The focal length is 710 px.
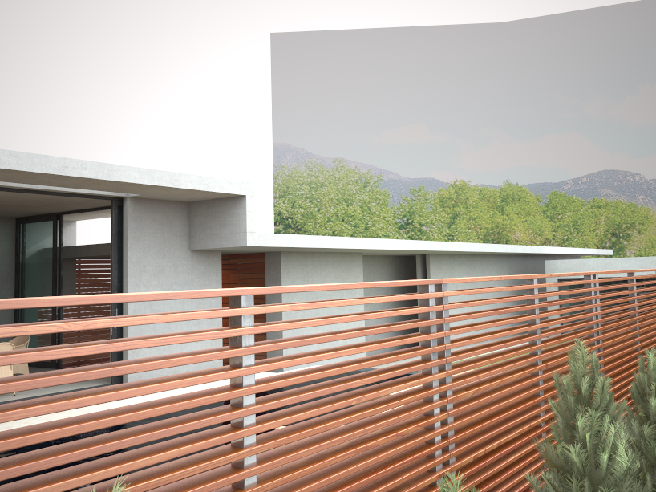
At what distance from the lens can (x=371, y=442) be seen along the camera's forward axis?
388cm

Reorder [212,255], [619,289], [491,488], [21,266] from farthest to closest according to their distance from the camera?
[619,289] → [21,266] → [212,255] → [491,488]

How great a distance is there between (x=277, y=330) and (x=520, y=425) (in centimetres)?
320

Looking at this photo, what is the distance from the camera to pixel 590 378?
455 cm

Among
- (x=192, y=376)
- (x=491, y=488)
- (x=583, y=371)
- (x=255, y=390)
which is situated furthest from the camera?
(x=491, y=488)

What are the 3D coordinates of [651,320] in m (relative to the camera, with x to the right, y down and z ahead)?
(4.40, 1.01, 9.58)

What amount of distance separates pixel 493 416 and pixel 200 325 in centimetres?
933

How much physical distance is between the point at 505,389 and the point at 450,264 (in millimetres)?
17467

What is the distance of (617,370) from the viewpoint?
7.99 m

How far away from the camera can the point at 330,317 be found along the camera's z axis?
3695 mm

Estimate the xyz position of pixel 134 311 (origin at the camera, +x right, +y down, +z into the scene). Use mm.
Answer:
(-3389, 1130, 12613)

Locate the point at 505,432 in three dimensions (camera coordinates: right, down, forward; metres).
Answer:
(1.37, 1.43, 5.53)

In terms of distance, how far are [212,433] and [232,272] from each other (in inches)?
558

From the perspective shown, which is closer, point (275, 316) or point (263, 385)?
point (263, 385)

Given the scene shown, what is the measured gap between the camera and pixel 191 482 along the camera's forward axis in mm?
2940

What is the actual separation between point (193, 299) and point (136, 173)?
11.8 feet

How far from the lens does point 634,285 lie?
8926 millimetres

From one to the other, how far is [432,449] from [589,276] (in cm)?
388

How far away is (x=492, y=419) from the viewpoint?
5.19m

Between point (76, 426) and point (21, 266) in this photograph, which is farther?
point (21, 266)

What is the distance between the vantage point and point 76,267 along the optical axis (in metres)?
17.7

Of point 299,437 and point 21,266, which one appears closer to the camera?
point 299,437

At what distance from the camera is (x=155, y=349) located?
13.0 m
